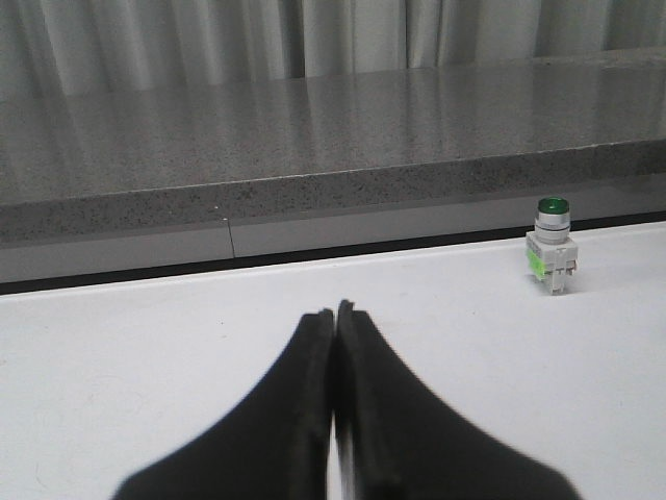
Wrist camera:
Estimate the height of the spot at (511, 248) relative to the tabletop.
0.0cm
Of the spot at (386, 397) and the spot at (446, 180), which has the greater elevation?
the spot at (386, 397)
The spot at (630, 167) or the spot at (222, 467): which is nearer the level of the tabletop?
the spot at (630, 167)
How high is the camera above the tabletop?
26.1cm
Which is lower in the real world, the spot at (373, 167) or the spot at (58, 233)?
the spot at (58, 233)
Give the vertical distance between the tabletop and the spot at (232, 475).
20.9cm
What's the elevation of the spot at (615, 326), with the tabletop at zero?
0.0cm
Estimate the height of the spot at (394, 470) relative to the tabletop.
20.8cm
